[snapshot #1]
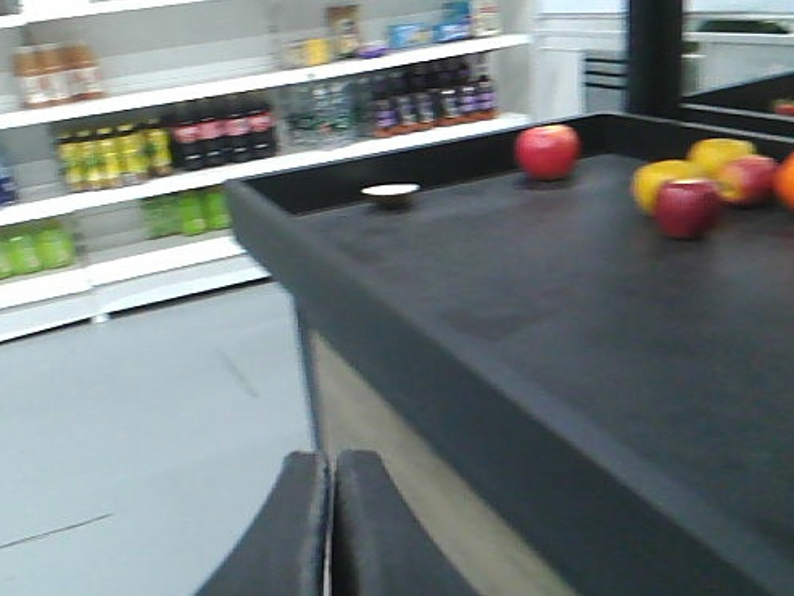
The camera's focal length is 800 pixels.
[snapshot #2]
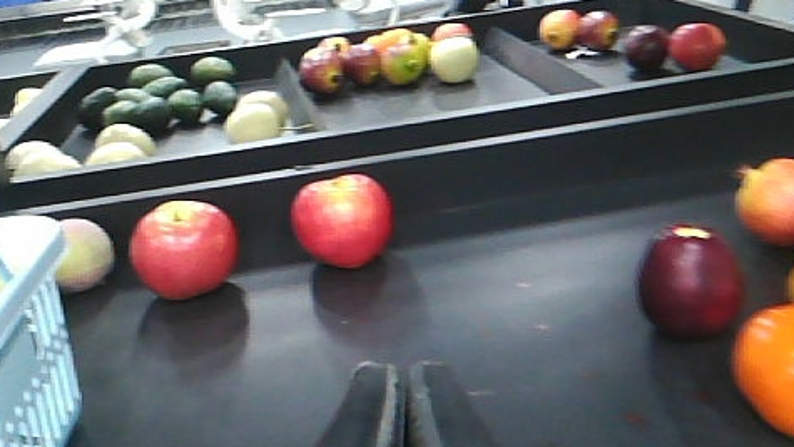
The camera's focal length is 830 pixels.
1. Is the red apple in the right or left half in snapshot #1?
right
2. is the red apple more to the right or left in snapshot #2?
left
